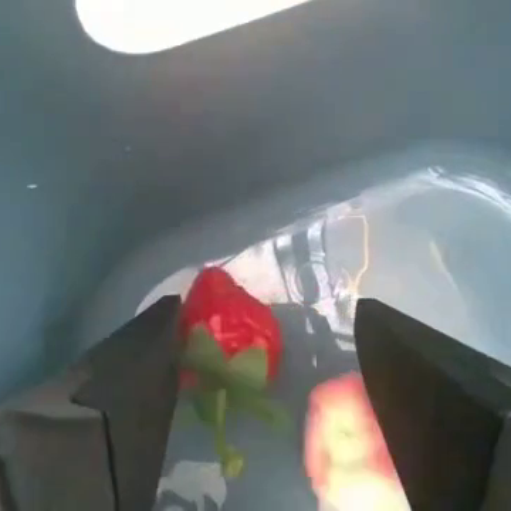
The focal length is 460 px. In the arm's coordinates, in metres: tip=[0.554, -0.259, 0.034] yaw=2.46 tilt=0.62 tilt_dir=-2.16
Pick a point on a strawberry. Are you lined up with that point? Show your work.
Strawberry: at (229, 337)
Going straight down, the gripper lands at: (269, 331)
Error right in the picture ≈ -0.009 m
Error up in the picture ≈ -0.001 m
Picture right, in the arm's axes = (cos(yaw), sin(yaw)) = (cos(2.46), sin(2.46)) = (-0.777, 0.630)
Picture up, in the arm's axes = (-sin(yaw), cos(yaw)) = (-0.630, -0.777)
Move = error right × picture right + error up × picture up = -0.009 × (-0.777, 0.630) + (-0.001) × (-0.630, -0.777) = (0.008, -0.005) m
Target = tip + move = (0.554, -0.259) + (0.008, -0.005) = (0.562, -0.264) m
Distance to move = √(0.008² + (-0.005)²) = 0.009 m
Lined up (within 0.02 m)? 0.009 < 0.02, so yes
